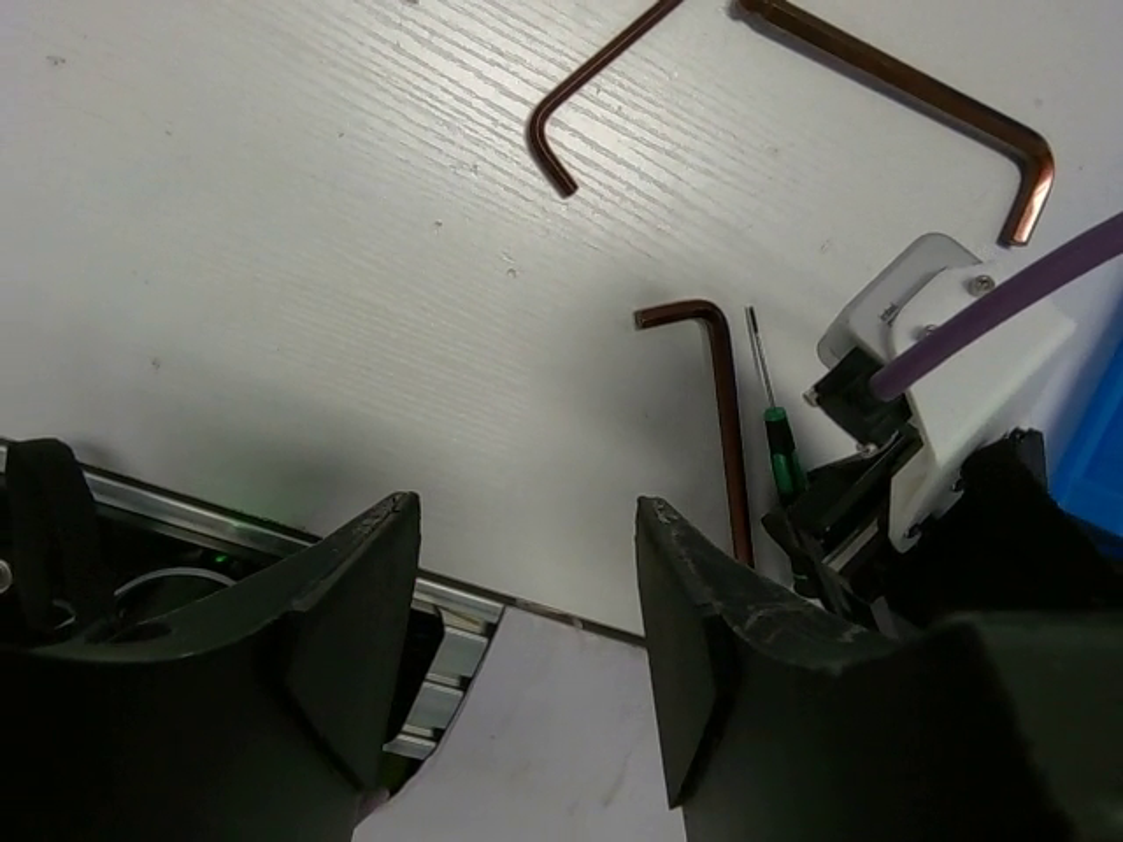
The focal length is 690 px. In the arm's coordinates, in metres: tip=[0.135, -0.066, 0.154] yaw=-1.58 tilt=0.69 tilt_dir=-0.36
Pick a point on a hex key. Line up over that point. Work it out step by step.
Hex key: at (922, 92)
Where the gripper would land: (443, 385)
Gap right in the picture ≈ 0.208 m
Gap up in the picture ≈ 0.121 m
Picture right, in the arm's axes = (cos(yaw), sin(yaw)) = (cos(-1.58), sin(-1.58)) = (-0.009, -1.000)
Picture up, in the arm's axes = (-sin(yaw), cos(yaw)) = (1.000, -0.009)
Move = gap right * picture right + gap up * picture up = 0.208 * (-0.009, -1.000) + 0.121 * (1.000, -0.009) = (0.119, -0.209) m
Goal = tip + move = (0.135, -0.066) + (0.119, -0.209) = (0.254, -0.275) m
Distance to move = sqrt(0.119^2 + (-0.209)^2) = 0.241 m
Lined up already (within 0.02 m)? 0.241 >= 0.02, so no
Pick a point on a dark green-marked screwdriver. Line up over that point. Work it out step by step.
Dark green-marked screwdriver: at (790, 478)
Where the gripper would land: (443, 385)
Gap right in the picture ≈ 0.157 m
Gap up in the picture ≈ -0.049 m
Picture right, in the arm's axes = (cos(yaw), sin(yaw)) = (cos(-1.58), sin(-1.58)) = (-0.009, -1.000)
Picture up, in the arm's axes = (-sin(yaw), cos(yaw)) = (1.000, -0.009)
Move = gap right * picture right + gap up * picture up = 0.157 * (-0.009, -1.000) + (-0.049) * (1.000, -0.009) = (-0.050, -0.157) m
Goal = tip + move = (0.135, -0.066) + (-0.050, -0.157) = (0.085, -0.223) m
Distance to move = sqrt((-0.050)^2 + (-0.157)^2) = 0.165 m
Lined up already (within 0.02 m)? 0.165 >= 0.02, so no
